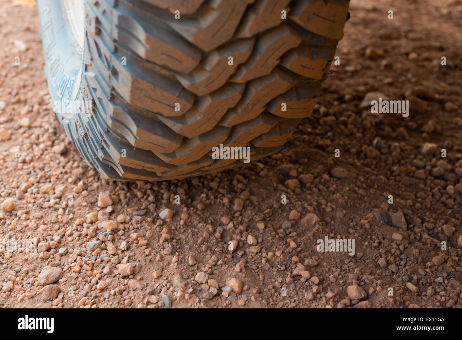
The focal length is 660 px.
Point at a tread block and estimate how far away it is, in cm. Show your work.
Position in the image: (205, 111)
Endpoints: (175, 130), (243, 88)
Apparent span = √((243 - 175)² + (130 - 88)²) = 80 px
Real span ≈ 7.8 cm
Depth = focal length × real span / apparent span = 660 × 7.8 / 80 = 64.3 cm
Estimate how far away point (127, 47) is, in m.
0.599
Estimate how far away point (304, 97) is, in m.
0.676
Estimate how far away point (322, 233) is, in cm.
76.8
